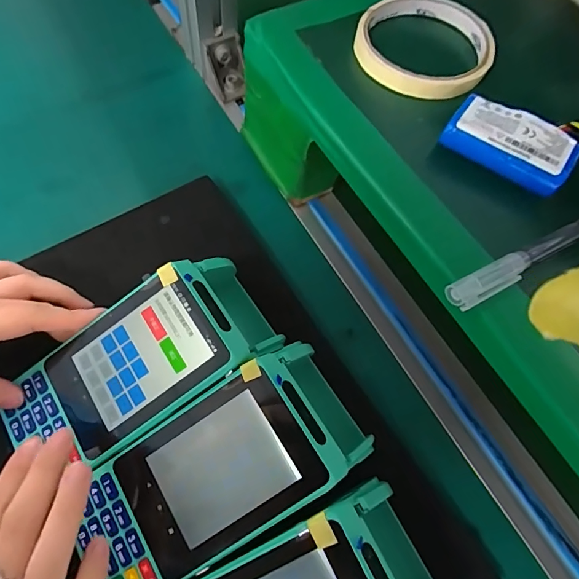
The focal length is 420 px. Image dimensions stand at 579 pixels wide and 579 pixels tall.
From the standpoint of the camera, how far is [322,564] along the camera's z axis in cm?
19.6

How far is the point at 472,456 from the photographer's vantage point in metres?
0.285

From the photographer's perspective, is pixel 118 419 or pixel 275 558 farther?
pixel 118 419

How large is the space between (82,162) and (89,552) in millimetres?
645

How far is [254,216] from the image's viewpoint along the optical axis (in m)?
0.354

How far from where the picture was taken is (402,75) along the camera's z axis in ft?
0.877

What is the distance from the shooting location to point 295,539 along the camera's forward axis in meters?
0.200

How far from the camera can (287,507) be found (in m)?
0.208

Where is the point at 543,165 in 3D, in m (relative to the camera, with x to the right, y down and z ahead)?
(0.132, -0.065, 0.235)

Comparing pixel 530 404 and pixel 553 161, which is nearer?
pixel 530 404

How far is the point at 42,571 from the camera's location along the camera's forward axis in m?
0.165

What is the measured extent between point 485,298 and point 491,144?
88 mm

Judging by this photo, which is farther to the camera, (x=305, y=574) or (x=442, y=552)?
(x=442, y=552)

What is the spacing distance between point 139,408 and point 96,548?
0.069 metres

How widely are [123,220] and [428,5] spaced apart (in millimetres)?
268

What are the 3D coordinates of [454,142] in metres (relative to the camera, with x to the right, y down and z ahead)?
(0.092, -0.083, 0.248)

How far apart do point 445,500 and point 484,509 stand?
0.027 m

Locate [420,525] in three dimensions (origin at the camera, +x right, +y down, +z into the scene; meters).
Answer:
(0.076, 0.140, 0.252)

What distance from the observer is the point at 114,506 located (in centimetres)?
21.6

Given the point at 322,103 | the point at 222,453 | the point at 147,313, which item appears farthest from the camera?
the point at 322,103

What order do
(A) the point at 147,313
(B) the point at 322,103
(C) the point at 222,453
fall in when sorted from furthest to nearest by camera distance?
(B) the point at 322,103
(A) the point at 147,313
(C) the point at 222,453

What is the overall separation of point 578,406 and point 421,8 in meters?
0.269

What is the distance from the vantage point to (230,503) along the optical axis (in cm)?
21.2
